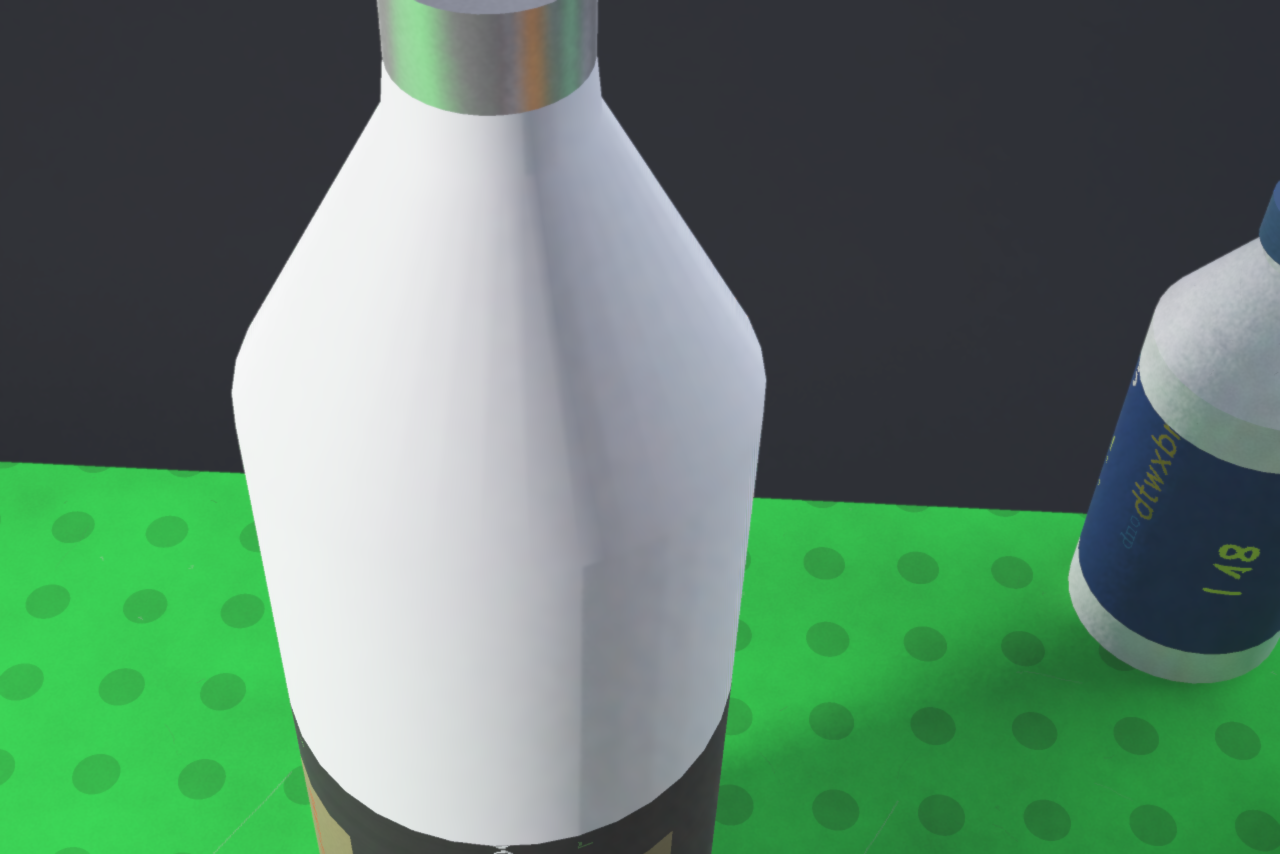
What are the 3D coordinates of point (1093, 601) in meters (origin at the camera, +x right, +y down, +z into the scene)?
(0.140, 0.054, 0.541)

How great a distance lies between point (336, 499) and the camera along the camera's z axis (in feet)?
0.861

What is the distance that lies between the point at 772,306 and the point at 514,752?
1.423 metres

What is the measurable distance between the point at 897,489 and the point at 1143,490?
104.5 cm

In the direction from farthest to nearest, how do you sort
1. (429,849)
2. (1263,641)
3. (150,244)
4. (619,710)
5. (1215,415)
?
(150,244), (1263,641), (1215,415), (429,849), (619,710)

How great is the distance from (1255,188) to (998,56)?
1.095ft

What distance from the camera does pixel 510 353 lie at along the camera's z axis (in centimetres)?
24.9

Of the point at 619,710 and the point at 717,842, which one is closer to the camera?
the point at 619,710

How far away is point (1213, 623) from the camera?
0.514m

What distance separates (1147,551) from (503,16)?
0.340 m

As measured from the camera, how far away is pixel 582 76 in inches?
9.43

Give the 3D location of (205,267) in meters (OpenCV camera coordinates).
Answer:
(-0.426, -0.156, 1.712)

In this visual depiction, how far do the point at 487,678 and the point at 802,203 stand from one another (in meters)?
1.567

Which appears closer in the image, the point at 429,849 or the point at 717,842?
the point at 429,849

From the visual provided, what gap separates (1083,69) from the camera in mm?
1992

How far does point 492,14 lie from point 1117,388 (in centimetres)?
148.7

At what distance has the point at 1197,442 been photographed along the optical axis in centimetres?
47.2

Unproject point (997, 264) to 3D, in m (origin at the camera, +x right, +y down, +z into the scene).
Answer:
(0.359, -0.163, 1.753)

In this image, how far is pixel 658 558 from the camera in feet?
0.888

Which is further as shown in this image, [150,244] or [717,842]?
[150,244]

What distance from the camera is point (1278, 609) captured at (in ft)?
1.695

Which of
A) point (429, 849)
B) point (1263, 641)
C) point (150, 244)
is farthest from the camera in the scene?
point (150, 244)

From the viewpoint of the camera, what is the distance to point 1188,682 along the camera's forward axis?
53.6 centimetres
